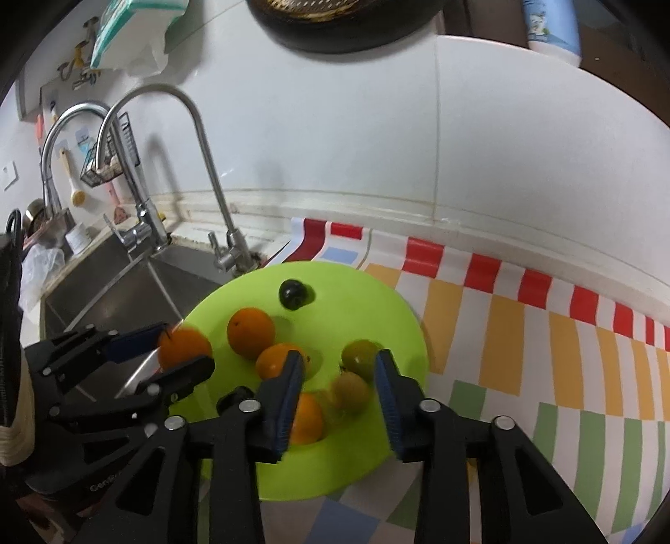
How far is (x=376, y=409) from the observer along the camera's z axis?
0.501ft

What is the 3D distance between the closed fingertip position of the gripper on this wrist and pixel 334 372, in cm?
6.3

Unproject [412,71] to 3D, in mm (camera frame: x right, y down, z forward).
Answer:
(68, -201, 169)

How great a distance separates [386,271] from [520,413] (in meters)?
0.19

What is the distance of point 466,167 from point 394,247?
0.393 ft

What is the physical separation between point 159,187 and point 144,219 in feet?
0.50

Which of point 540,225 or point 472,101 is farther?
point 540,225

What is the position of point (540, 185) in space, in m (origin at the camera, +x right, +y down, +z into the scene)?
(0.197, -0.100, 0.180)

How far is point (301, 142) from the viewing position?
274 millimetres

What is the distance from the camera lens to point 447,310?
0.739 feet

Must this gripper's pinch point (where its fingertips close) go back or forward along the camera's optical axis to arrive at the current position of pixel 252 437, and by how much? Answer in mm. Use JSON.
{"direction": "back", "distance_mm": 67}

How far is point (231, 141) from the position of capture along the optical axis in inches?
12.35

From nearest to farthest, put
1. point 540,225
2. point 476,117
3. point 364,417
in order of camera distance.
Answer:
point 364,417 → point 476,117 → point 540,225

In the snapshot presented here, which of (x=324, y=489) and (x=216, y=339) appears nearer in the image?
(x=324, y=489)

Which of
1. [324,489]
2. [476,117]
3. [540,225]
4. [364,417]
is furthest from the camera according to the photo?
[540,225]

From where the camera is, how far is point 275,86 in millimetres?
230

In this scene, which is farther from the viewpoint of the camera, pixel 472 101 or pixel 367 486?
pixel 472 101

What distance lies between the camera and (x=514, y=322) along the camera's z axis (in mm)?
202

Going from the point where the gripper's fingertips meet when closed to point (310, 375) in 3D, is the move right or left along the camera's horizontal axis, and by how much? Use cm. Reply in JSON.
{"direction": "left", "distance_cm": 2.3}

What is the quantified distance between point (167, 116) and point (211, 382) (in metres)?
0.47

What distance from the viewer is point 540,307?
0.21 metres

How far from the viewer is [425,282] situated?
256mm

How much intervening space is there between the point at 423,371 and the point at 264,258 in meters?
0.25

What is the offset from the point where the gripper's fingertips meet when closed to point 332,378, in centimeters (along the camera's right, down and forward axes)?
(-0.6, 3.0, 5.3)

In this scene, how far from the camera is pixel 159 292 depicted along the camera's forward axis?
1.085 ft

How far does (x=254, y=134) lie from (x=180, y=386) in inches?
12.51

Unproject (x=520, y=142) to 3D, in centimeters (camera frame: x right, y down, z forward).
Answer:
(16.8, -13.4, 16.6)
